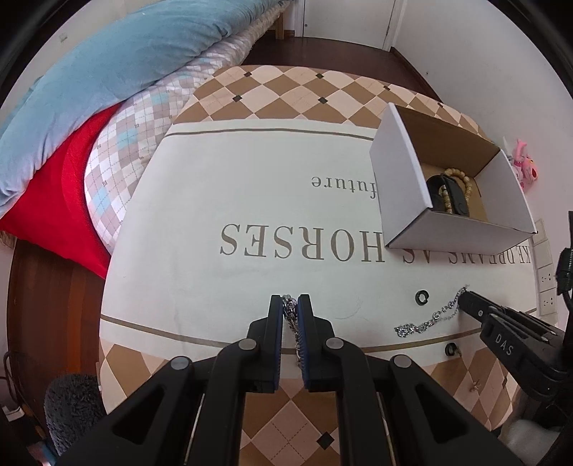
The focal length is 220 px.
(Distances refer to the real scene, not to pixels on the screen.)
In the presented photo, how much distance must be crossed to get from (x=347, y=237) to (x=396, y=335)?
0.313ft

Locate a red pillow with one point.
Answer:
(61, 201)

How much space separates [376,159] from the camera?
0.205 m

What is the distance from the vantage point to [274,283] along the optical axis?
171mm

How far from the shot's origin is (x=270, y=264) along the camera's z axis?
17.6cm

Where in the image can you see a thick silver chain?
[289,312]

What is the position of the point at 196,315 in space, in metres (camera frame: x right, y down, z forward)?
(-0.074, 0.058, 0.159)

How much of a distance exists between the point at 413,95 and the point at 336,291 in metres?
0.381

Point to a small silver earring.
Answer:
[475, 386]

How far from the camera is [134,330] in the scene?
0.150m

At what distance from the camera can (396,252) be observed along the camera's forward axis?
0.181 m

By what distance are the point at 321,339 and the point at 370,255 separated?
4.71 inches

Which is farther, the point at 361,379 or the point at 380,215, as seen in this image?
the point at 380,215

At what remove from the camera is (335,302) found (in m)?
0.166

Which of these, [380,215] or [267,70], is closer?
[380,215]

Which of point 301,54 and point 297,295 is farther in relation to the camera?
point 301,54

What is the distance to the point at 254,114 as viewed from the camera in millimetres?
242

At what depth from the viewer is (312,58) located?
114.8 cm

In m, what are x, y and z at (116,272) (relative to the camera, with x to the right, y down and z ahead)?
(-0.170, 0.029, 0.167)

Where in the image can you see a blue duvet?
(107,72)

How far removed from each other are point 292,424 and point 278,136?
11.01 inches
